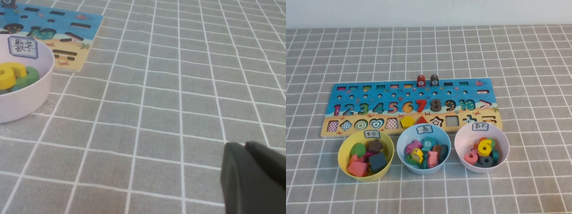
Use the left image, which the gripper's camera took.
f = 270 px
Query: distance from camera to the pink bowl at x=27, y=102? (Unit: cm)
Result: 28.2 centimeters.
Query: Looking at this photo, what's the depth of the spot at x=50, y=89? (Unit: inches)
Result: 13.5 inches.
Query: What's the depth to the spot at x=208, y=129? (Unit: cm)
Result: 31.7 centimeters.
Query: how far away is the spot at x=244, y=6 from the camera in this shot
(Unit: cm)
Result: 65.6 centimeters.
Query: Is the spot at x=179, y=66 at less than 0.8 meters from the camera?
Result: Yes.
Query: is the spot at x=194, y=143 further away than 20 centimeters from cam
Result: Yes.
